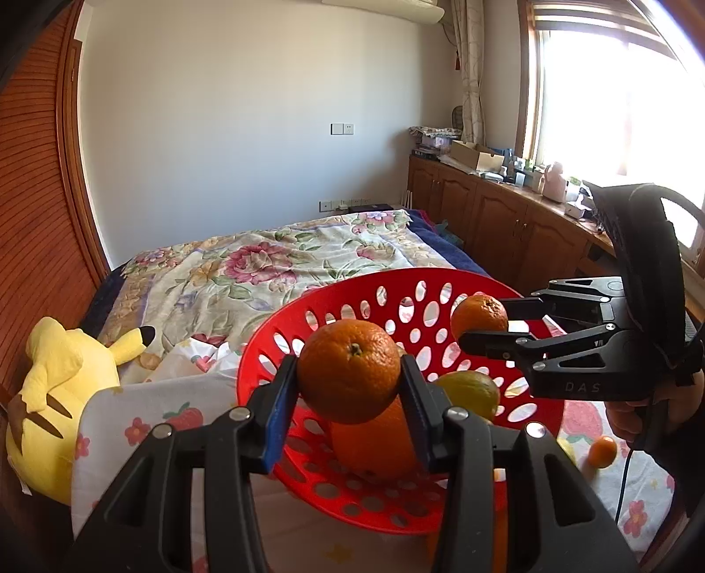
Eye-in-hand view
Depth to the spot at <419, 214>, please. The camera is separated from the spot at <419, 214> by 139.1 cm.
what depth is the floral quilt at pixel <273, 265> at The estimated depth of the floral quilt at pixel <273, 265> from the camera is 97.1 cm.
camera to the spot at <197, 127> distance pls The distance from the camera to the spot at <197, 127> is 130.1 cm.
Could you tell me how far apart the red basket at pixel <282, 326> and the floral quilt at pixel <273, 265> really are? The vector from the red basket at pixel <282, 326> to the floral quilt at pixel <273, 265> has a length of 80.1 cm.
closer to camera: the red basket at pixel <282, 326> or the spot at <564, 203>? Between the red basket at pixel <282, 326> and the spot at <564, 203>, the lens is nearest to the red basket at pixel <282, 326>.
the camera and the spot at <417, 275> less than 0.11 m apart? nope
